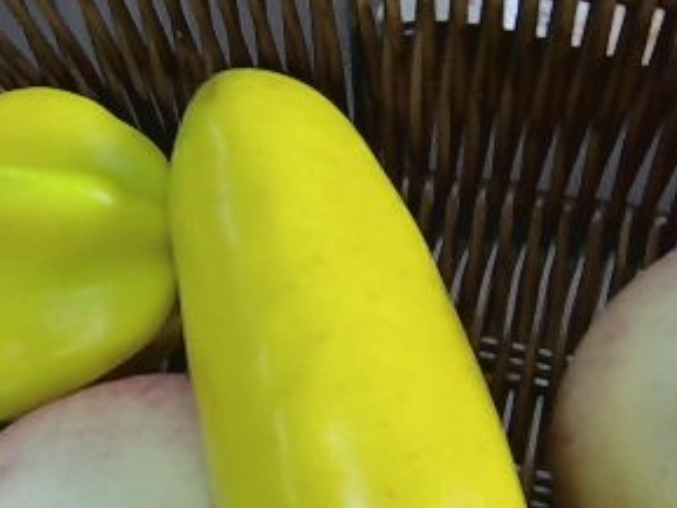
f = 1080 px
The camera's distance to the spot at pixel (249, 78) comes out to 17.3 centimetres.
The distance from the camera to the spot at pixel (425, 371) is 13.4 centimetres.
The z-distance from the camera to the spot at pixel (66, 331) is 18.0 centimetres.
The distance between the lens and the spot at pixel (577, 242) is 21.9 centimetres.
Along the camera's viewing axis, the spot at pixel (666, 186) is 21.1 centimetres out.
The camera sees the spot at pixel (303, 62) at a depth of 21.4 centimetres.
